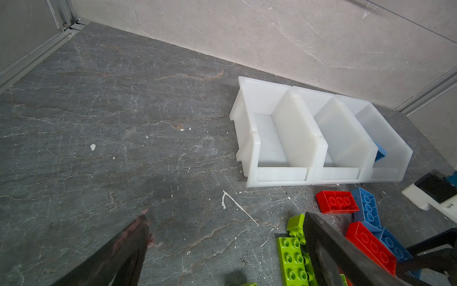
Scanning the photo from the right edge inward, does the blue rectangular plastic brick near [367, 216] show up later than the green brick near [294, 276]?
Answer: no
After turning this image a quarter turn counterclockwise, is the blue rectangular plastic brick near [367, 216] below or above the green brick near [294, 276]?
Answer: above
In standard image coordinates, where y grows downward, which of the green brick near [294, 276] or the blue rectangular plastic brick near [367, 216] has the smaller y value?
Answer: the blue rectangular plastic brick
